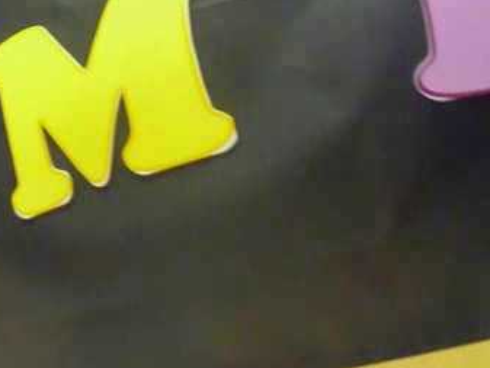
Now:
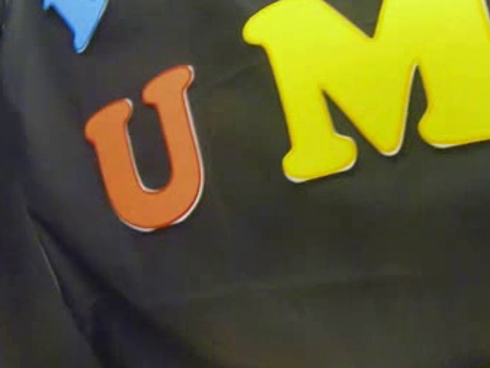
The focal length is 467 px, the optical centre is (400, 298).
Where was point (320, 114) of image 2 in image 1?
[40, 149]
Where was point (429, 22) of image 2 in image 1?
[136, 47]
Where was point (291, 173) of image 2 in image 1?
[19, 210]
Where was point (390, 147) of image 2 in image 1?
[100, 178]
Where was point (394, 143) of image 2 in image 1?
[103, 173]
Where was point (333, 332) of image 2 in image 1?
[84, 362]
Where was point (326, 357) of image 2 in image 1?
out of view
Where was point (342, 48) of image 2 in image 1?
[59, 81]
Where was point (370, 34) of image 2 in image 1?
[83, 64]
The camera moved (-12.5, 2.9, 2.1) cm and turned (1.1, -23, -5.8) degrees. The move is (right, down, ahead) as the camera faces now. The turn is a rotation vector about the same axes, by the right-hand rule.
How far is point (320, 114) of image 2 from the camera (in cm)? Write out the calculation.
In image 1: (40, 149)
Lens distortion: too large to triangulate
Depth: about 57.6 cm
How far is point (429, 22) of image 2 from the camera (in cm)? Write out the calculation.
In image 1: (136, 47)
Lens distortion: too large to triangulate
Depth: about 47.5 cm
